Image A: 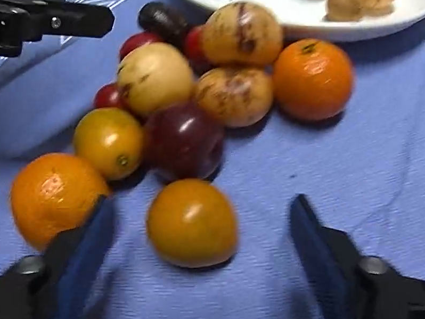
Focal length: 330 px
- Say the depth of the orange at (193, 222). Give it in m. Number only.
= 0.118
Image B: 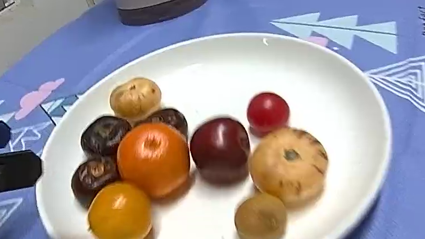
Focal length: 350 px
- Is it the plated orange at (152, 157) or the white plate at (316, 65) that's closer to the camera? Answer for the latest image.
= plated orange
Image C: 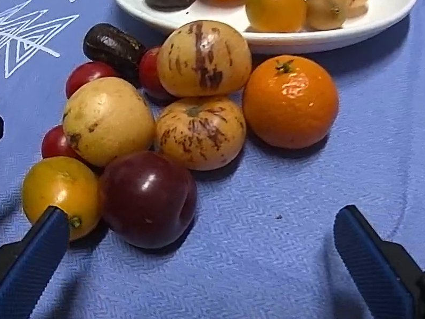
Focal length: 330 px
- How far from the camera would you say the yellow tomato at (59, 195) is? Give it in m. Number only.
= 0.120
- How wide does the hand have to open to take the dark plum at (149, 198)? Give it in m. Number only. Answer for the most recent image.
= 0.037
